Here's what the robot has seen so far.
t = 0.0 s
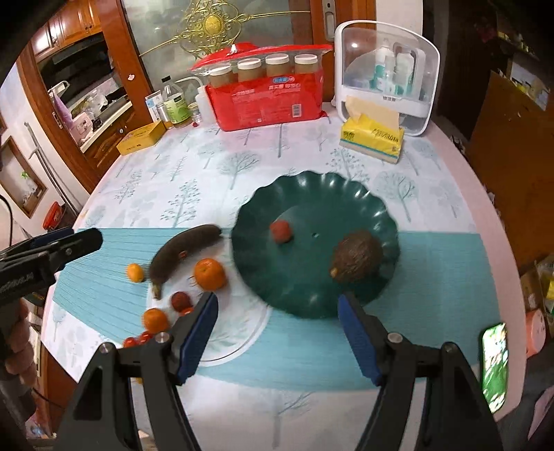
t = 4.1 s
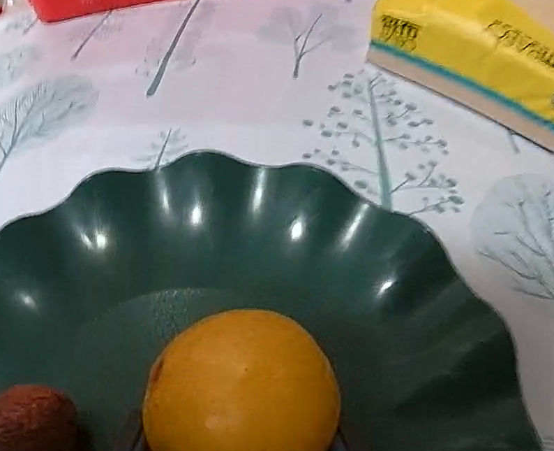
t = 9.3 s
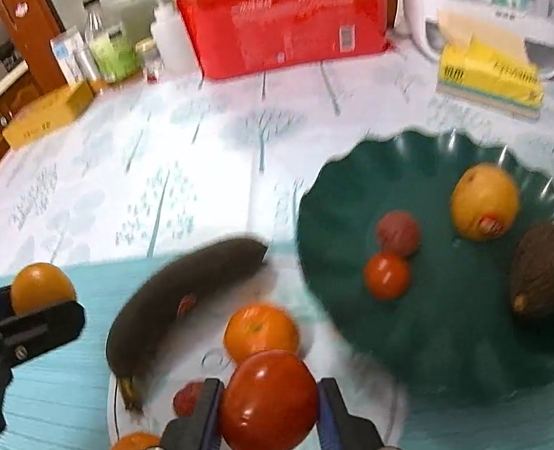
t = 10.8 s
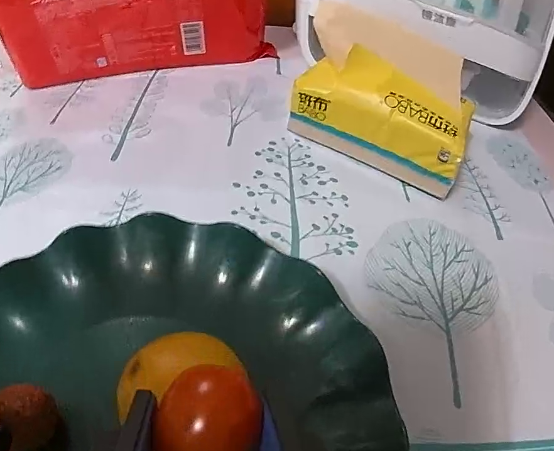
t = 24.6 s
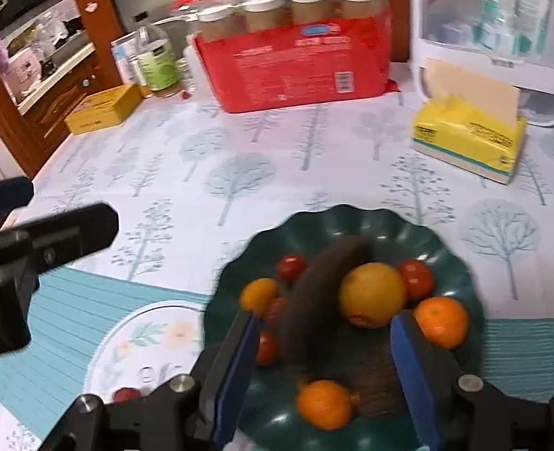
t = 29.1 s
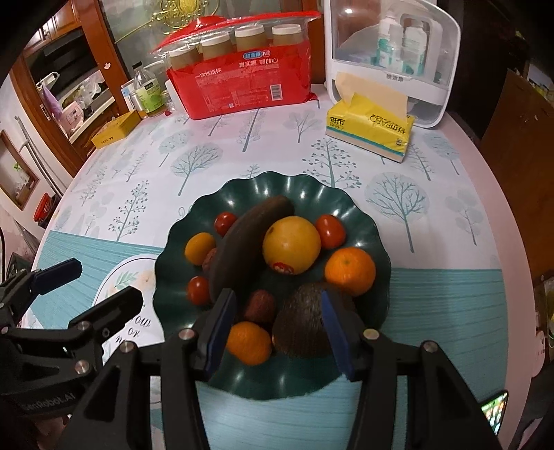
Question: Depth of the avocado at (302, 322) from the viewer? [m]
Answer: 0.14

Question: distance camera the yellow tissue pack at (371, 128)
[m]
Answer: 0.26

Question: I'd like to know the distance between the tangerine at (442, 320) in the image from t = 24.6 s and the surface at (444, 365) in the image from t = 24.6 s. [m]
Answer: 0.17

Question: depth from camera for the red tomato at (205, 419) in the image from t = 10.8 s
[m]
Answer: 0.09

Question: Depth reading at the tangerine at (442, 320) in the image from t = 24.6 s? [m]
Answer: 0.22

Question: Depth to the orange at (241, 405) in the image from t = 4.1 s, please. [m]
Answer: 0.09

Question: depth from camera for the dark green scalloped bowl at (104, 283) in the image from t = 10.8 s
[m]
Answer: 0.19

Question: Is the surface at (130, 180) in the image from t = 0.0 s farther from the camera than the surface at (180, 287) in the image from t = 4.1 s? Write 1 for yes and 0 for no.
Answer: 1

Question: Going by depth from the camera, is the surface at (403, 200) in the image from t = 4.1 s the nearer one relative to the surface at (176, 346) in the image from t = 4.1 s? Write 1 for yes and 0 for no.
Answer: 0

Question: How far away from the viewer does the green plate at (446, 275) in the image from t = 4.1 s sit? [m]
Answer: 0.15

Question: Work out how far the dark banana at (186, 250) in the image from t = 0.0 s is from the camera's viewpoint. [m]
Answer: 0.31

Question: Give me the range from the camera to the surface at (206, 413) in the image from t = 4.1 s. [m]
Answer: 0.09

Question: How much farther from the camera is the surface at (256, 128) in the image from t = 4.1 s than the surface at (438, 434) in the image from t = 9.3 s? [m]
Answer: 0.06

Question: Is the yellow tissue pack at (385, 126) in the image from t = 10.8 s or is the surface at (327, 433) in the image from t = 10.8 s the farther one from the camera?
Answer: yellow tissue pack at (385, 126) in the image from t = 10.8 s

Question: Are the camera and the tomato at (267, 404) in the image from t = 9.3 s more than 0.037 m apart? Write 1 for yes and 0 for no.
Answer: 1

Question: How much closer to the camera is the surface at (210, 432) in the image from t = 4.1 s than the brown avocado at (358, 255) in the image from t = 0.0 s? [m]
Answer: 0.14

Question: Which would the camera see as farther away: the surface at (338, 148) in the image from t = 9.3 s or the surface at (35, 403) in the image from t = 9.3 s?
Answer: surface at (338, 148) in the image from t = 9.3 s

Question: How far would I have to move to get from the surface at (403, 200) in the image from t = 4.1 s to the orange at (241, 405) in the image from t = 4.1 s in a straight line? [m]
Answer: 0.14

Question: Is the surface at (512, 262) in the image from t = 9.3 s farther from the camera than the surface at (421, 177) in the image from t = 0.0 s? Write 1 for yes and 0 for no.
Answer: 0

